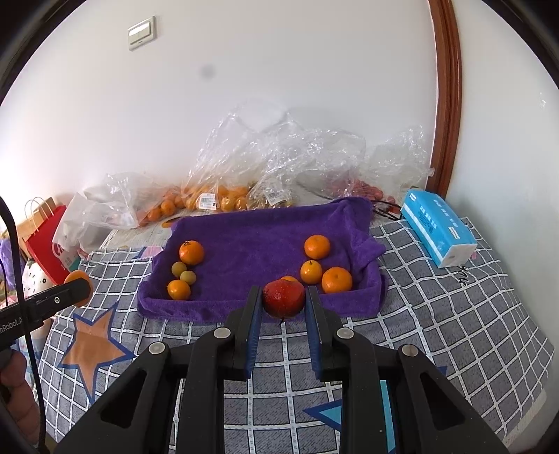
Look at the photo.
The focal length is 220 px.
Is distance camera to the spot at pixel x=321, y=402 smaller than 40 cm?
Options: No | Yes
Yes
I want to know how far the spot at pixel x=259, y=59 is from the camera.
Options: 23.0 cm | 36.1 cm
36.1 cm
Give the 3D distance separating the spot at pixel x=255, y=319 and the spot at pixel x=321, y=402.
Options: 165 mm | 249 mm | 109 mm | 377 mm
165 mm
